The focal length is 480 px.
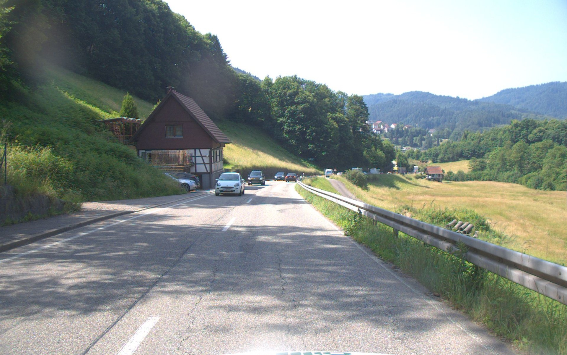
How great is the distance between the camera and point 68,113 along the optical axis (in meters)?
38.6

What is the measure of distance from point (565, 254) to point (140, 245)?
6198 cm

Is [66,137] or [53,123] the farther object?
[53,123]

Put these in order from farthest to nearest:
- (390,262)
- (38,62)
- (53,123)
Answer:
1. (38,62)
2. (53,123)
3. (390,262)

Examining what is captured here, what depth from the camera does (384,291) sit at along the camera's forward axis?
6440mm

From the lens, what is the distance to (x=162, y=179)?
102 feet

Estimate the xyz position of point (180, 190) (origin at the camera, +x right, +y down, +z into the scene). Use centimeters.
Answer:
(-728, 100, 3232)

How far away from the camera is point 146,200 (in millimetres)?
24884

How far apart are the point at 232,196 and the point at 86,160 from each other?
9815 mm

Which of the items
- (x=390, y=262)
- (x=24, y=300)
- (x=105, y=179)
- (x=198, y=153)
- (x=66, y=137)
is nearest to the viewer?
(x=24, y=300)

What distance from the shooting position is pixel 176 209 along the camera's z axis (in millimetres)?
19837

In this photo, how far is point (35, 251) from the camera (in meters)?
9.47

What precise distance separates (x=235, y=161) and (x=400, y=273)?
221 feet

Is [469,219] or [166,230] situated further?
[469,219]

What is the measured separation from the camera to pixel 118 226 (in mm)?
13594

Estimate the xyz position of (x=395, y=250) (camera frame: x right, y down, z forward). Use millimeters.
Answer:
(2008, 1345, 8934)

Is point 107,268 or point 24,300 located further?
point 107,268

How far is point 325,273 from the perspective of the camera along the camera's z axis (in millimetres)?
7525

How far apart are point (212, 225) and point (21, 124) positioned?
17.7 meters

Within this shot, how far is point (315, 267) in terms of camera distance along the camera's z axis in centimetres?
795

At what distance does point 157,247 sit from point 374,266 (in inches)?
180

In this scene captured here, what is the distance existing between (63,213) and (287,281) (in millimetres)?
11054

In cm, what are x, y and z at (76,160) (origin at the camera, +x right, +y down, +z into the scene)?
(-1032, -66, 2323)
